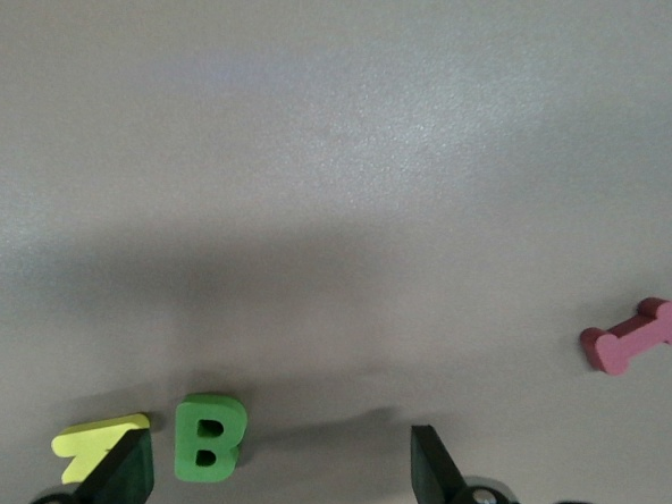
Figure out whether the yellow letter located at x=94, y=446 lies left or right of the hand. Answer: left
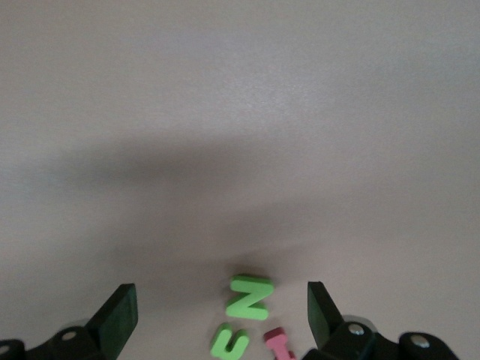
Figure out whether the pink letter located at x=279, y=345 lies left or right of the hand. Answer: right
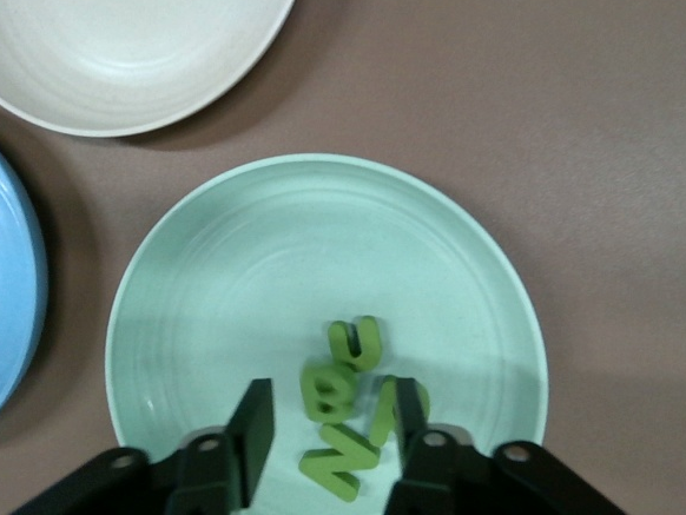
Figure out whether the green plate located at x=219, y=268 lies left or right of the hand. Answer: left
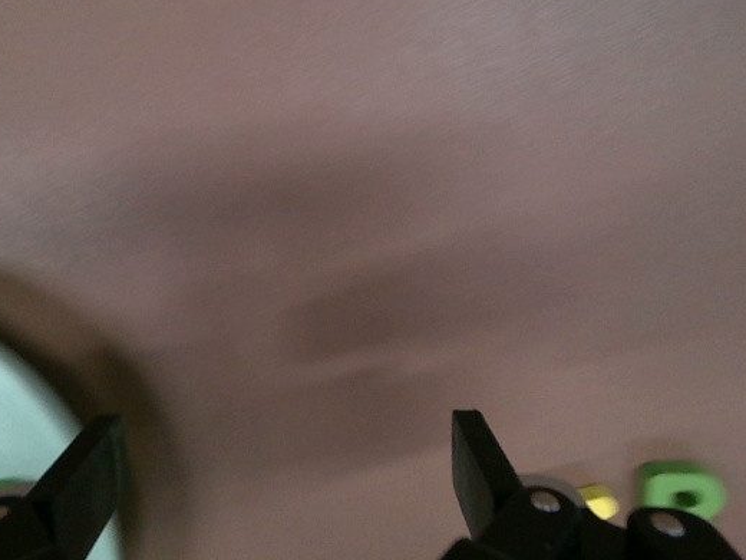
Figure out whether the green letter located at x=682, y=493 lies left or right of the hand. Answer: right
